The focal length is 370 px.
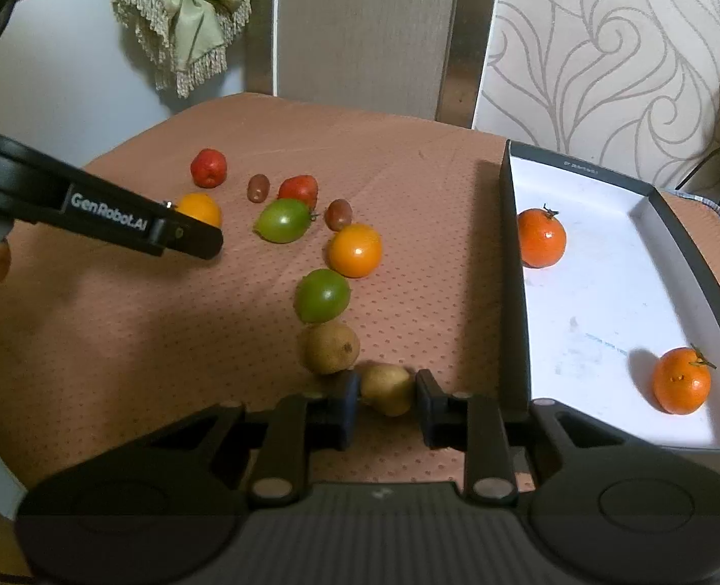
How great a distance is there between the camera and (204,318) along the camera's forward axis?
196 mm

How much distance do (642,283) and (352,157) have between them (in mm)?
290

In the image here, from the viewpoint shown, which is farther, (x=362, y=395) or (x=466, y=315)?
(x=466, y=315)

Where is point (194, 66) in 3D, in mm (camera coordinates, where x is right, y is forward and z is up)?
(-269, 478, 355)

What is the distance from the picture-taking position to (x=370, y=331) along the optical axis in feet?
0.645

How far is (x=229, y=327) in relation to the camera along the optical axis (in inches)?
7.59

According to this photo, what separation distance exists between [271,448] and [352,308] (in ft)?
0.460

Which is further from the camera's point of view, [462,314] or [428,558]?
[462,314]

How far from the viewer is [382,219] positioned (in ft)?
0.905

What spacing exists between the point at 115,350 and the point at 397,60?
517 millimetres

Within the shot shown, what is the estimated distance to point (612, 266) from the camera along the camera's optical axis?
9.85 inches

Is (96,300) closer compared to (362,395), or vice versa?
(362,395)

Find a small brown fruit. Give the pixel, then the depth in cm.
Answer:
[386,392], 14.2 cm

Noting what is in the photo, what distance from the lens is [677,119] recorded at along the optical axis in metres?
0.401

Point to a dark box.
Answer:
(515, 305)

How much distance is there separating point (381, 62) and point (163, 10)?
335 millimetres

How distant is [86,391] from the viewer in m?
0.152

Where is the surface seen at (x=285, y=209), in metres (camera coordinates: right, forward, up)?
(-0.049, 0.239, 0.053)

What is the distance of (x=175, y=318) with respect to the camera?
0.635 ft
